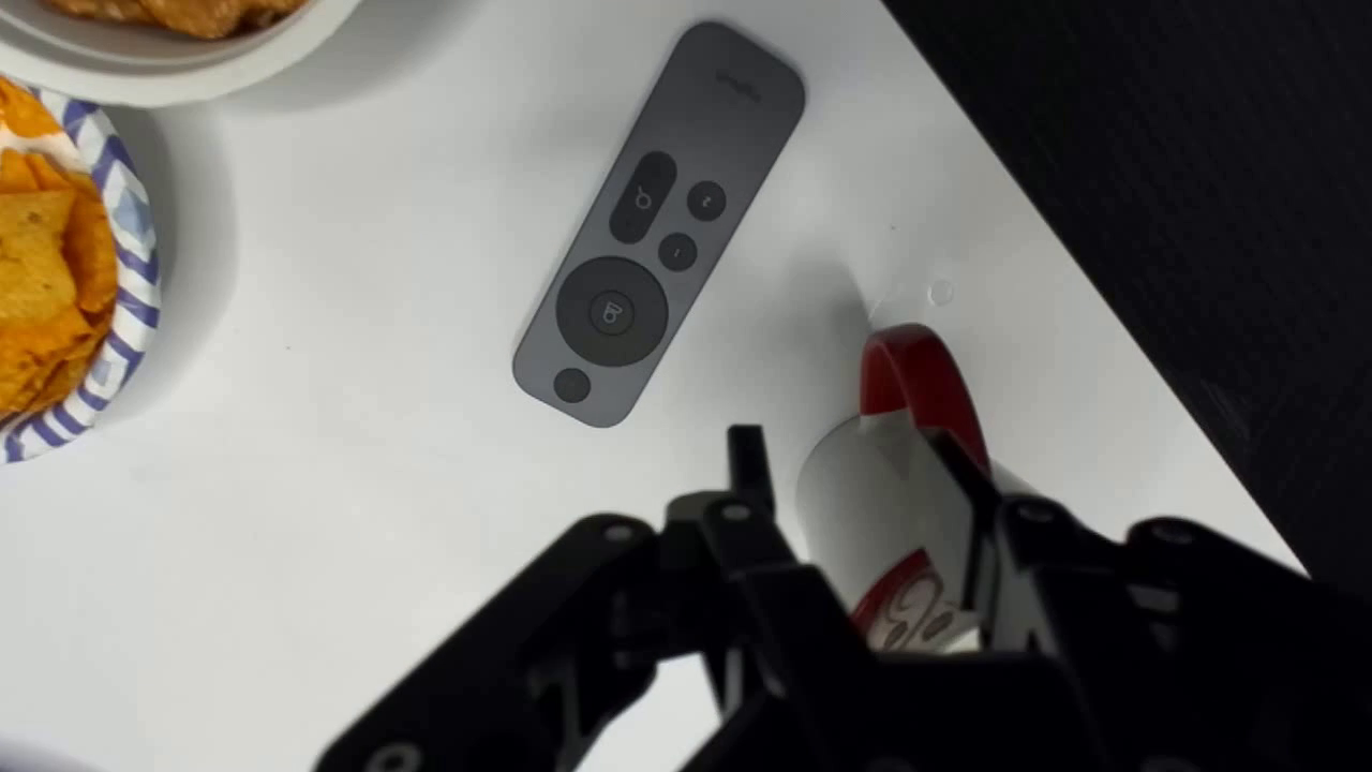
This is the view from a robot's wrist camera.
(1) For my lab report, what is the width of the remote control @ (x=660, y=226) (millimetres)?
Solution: Around 48 millimetres.
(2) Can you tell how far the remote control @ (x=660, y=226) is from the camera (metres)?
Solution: Around 0.272 metres.
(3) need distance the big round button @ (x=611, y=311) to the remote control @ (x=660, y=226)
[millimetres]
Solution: Around 35 millimetres.
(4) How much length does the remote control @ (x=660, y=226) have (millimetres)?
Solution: Around 145 millimetres.
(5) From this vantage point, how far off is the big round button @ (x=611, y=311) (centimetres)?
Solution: Around 28.0 centimetres.
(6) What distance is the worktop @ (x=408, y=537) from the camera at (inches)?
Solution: Around 12.1 inches.
